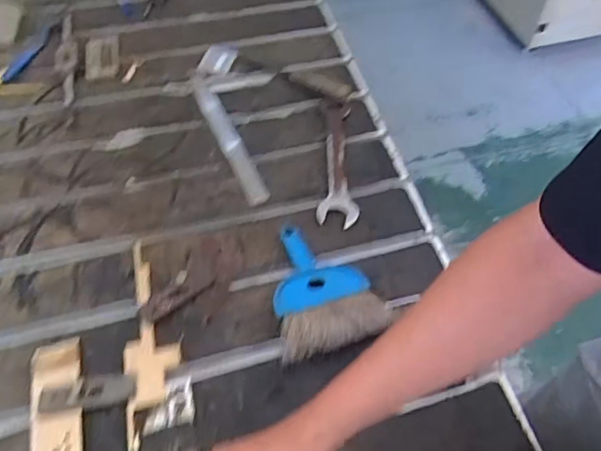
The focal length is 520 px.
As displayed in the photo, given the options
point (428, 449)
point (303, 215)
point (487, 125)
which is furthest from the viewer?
point (487, 125)

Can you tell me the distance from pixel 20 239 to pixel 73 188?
0.315 ft

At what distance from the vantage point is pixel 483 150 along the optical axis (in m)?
1.797

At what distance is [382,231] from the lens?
0.734m

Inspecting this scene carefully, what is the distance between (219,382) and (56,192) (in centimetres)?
37.1

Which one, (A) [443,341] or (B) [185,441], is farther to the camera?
(B) [185,441]

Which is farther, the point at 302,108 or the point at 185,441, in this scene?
the point at 302,108

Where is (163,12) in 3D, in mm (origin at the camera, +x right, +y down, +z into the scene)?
(-277, -433, 1039)

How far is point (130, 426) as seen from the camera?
0.602m

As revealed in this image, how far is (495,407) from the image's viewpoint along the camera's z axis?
1.964ft

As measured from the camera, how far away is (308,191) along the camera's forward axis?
0.776m

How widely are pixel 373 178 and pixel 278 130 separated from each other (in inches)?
6.92

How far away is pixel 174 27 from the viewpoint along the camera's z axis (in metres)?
1.003

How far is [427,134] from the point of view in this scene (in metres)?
1.847

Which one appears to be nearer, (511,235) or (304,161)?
(511,235)

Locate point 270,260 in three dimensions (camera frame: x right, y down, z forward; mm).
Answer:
(-39, 44, 719)

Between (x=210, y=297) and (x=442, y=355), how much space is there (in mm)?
350

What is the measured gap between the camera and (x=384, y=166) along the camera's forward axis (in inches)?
31.87

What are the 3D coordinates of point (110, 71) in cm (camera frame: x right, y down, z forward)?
(-32.5, -26.7, 89.9)

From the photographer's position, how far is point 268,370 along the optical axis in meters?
0.640

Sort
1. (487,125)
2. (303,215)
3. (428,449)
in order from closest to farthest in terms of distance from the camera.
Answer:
(428,449) < (303,215) < (487,125)

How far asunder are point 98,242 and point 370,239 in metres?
0.373

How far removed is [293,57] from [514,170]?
1096 mm
